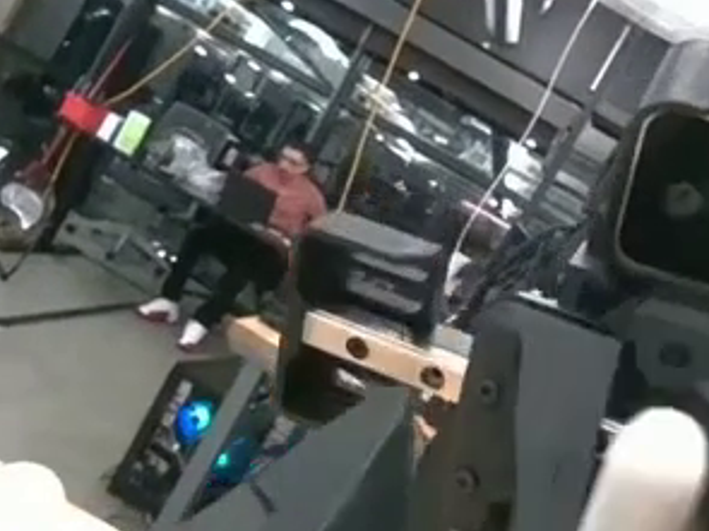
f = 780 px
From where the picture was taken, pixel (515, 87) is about 4.264 m away.
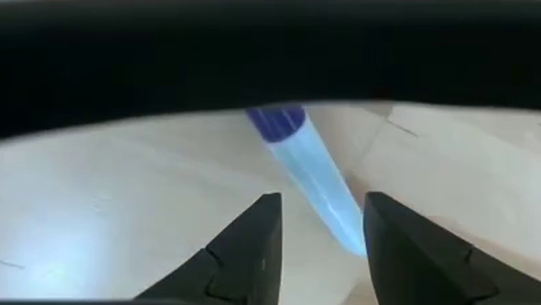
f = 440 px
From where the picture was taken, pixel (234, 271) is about 0.067 m away.
